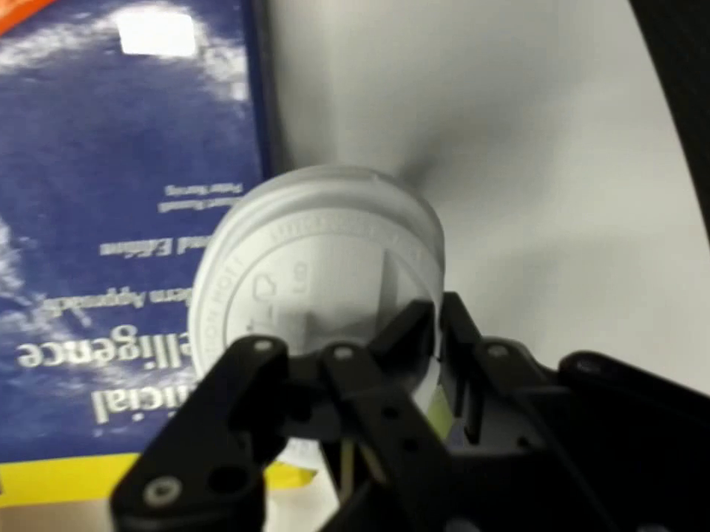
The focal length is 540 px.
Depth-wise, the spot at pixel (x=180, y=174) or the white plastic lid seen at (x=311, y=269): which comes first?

The nearer one is the white plastic lid seen at (x=311, y=269).

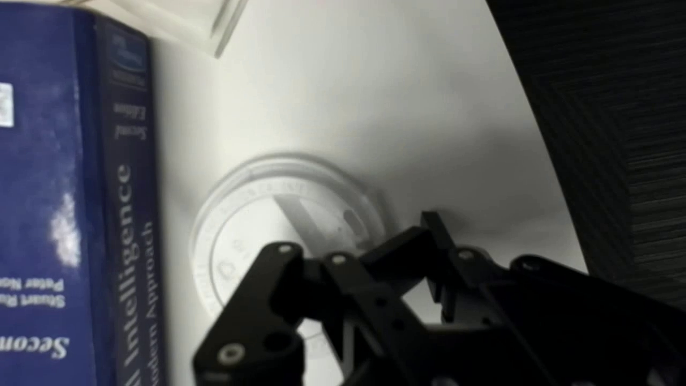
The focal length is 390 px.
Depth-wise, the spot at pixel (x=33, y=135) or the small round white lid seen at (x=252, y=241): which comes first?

The nearer one is the spot at pixel (x=33, y=135).

